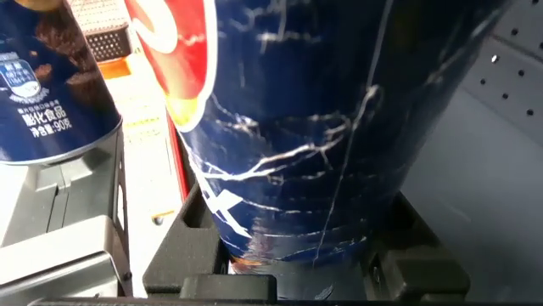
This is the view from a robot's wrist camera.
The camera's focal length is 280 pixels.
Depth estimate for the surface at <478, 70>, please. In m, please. Approximately 0.280 m
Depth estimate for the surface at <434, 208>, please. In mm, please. Approximately 212 mm
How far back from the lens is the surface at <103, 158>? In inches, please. Approximately 16.6 in
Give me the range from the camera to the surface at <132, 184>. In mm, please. Approximately 434 mm
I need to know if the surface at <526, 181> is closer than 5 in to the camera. No
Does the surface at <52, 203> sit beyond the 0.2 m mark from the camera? Yes
